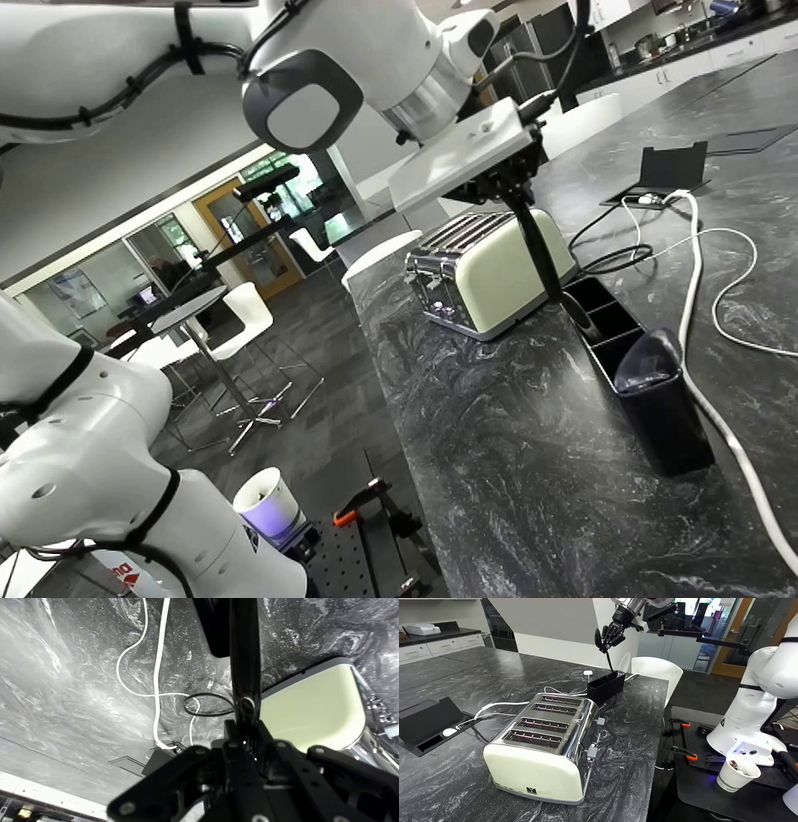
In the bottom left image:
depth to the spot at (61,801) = 1.485 m
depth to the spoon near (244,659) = 0.155 m
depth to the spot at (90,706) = 0.652 m
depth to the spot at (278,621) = 0.381 m
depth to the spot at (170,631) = 0.420 m
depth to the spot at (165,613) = 0.388 m
